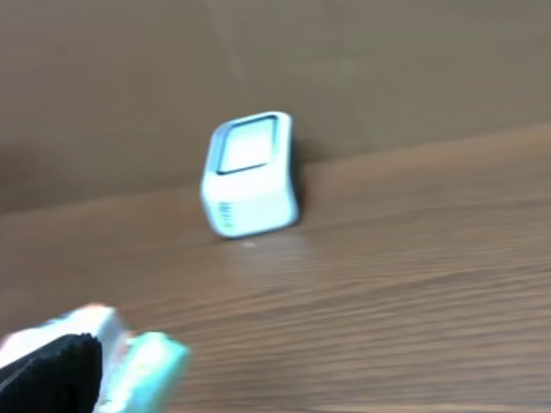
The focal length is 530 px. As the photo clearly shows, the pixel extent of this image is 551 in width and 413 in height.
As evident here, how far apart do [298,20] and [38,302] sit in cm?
41.3

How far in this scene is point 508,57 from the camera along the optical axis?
20.82 inches

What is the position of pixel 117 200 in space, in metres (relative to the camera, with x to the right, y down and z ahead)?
(-0.224, -0.011, 0.801)

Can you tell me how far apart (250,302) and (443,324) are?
17.1 cm

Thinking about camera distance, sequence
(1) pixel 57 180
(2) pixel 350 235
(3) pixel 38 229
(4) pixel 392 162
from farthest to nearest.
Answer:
1. (1) pixel 57 180
2. (3) pixel 38 229
3. (4) pixel 392 162
4. (2) pixel 350 235

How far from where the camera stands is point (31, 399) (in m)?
0.084

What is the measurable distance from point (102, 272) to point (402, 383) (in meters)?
0.385

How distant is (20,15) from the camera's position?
28.58 inches

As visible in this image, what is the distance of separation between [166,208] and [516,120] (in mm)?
449

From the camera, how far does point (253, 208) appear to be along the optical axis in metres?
0.540

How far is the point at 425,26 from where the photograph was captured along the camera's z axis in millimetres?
544

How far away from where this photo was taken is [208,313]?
1.529ft

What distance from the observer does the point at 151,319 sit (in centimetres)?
48.8

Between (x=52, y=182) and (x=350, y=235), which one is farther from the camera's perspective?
(x=52, y=182)

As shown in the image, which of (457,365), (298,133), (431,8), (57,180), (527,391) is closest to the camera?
(527,391)

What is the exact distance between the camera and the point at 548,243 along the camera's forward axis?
0.379 meters

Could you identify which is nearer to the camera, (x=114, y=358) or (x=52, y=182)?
(x=114, y=358)

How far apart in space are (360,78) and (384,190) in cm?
14.6

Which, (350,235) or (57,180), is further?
(57,180)

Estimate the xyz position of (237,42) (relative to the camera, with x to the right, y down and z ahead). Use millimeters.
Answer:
(-44, -197, 634)

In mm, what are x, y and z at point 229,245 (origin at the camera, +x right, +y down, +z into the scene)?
(-45, 39, 560)

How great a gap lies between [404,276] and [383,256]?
36mm

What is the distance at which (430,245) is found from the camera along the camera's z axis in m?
0.433
